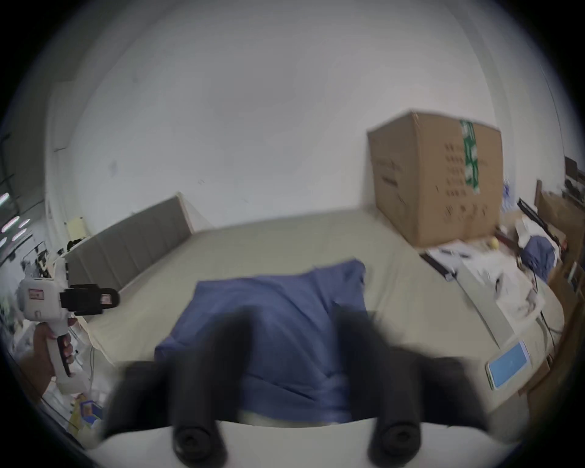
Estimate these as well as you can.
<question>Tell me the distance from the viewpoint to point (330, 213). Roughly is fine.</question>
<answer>45 inches</answer>
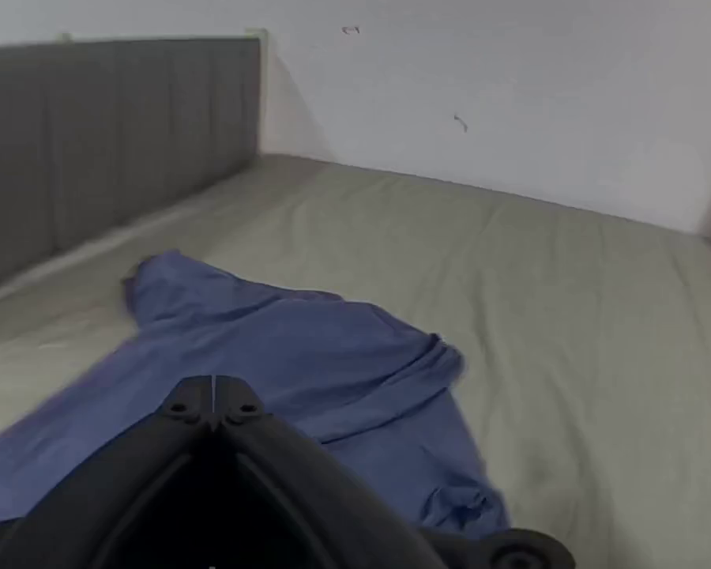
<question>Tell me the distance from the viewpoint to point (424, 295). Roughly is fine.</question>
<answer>27 inches</answer>
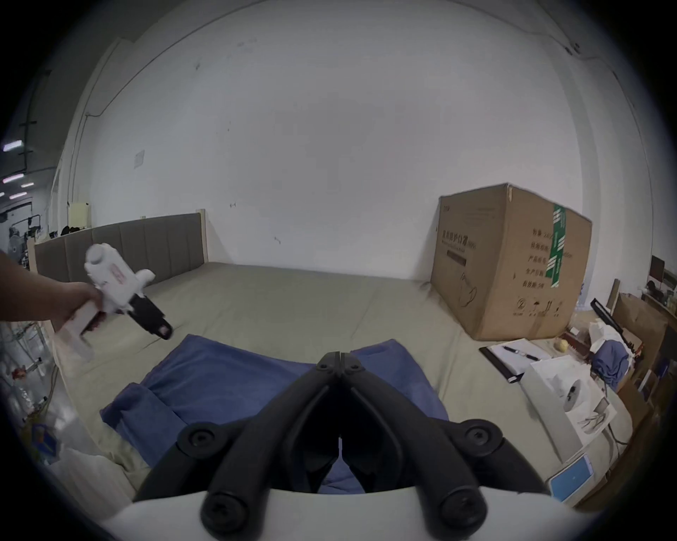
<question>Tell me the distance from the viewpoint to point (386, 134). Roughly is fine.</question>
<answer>36 inches</answer>
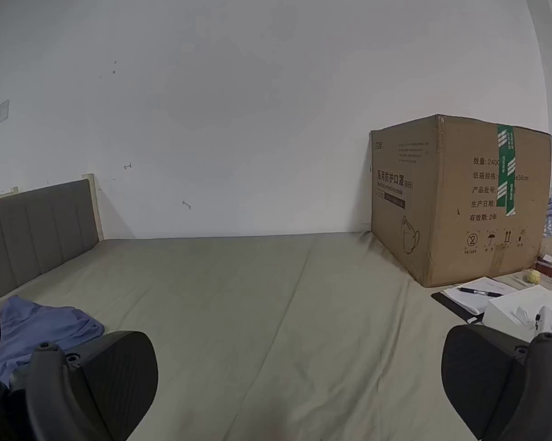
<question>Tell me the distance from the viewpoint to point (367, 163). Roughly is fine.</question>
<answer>46 inches</answer>
